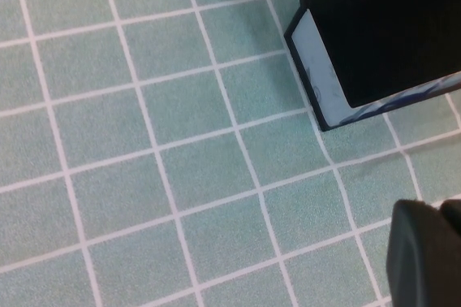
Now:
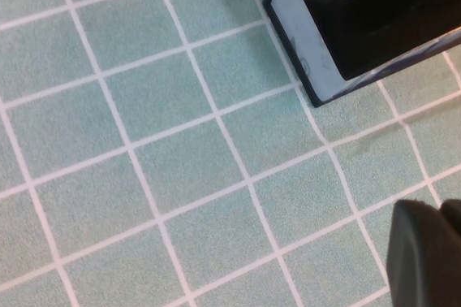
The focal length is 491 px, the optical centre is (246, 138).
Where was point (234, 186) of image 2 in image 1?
[245, 193]
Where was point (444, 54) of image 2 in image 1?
[446, 95]
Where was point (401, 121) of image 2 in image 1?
[402, 151]
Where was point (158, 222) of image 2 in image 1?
[175, 217]
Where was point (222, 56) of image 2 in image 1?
[246, 78]
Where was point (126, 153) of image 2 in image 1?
[152, 154]
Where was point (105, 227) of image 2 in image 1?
[127, 217]
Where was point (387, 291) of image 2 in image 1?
[378, 304]
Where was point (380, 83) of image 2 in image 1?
[385, 115]
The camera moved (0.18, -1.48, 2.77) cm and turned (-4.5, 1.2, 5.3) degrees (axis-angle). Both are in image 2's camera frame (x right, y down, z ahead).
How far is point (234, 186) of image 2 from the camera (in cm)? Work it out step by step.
Same point in image 1: (245, 193)
Lens distortion: small
Corrected for the turn = (245, 193) rotated by (4.5, -1.2, -5.3) degrees = (238, 155)
Shift in y = 155 - 186 = -31 px
Pixels from centre = 155 - 138 = 17 px
Depth = (focal length × move down - pixels from centre × move ahead) / shift = (491 × (-1.48) - 17 × 2.77) / (-31) = (-726.68 - 47.09) / (-31) = -773.77 / (-31) = 25.0 cm
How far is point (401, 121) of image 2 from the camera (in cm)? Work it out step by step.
Same point in image 1: (402, 151)
Lens distortion: small
Corrected for the turn = (402, 151) rotated by (4.5, -1.2, -5.3) degrees = (390, 99)
Shift in y = 99 - 121 = -22 px
Pixels from centre = 99 - 138 = -39 px
Depth = (focal length × move down - pixels from centre × move ahead) / shift = (491 × (-1.48) - (-39) × 2.77) / (-22) = (-726.68 - (-108.03)) / (-22) = -618.65 / (-22) = 28.1 cm
